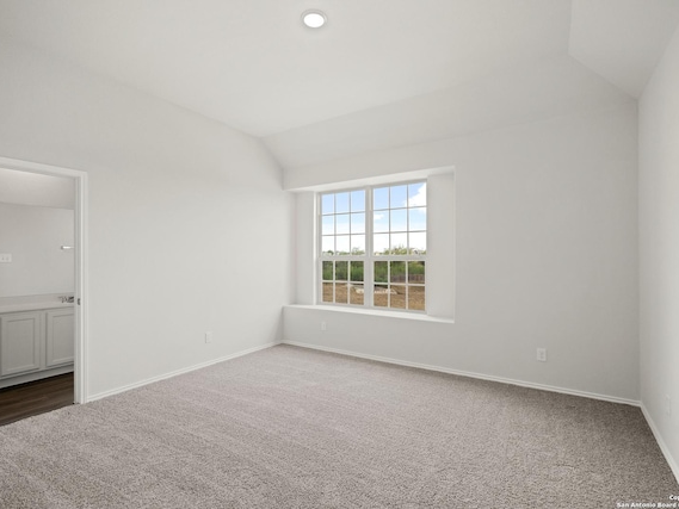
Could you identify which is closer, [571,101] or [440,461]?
[440,461]

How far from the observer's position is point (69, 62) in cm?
317

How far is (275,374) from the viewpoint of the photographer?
404 centimetres

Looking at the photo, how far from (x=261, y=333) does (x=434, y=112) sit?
3449 millimetres

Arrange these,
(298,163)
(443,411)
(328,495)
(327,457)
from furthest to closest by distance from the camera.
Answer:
(298,163) > (443,411) > (327,457) > (328,495)

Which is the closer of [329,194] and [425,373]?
[425,373]

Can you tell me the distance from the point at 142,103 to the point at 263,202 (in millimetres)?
1853

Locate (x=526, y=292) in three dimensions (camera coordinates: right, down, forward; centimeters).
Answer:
(181, 37, 368)

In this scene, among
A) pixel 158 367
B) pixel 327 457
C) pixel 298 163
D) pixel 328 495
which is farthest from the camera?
pixel 298 163

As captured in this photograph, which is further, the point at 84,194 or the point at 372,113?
the point at 372,113

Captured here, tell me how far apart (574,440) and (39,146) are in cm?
452

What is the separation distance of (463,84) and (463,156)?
0.80 meters

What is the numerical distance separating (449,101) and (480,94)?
29 cm

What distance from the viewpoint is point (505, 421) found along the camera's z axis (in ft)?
9.52

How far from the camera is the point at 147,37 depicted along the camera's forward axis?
2.82m

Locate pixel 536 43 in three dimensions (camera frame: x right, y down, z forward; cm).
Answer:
(147, -157, 284)

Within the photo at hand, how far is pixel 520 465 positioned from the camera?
7.49 ft

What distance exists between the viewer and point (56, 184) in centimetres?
447

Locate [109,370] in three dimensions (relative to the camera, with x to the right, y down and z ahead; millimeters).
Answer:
(-2093, 1052, 3457)

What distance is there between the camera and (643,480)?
2.11 m

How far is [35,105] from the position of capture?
299 cm

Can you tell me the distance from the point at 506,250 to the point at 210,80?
3255 millimetres

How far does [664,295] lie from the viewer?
2461 mm
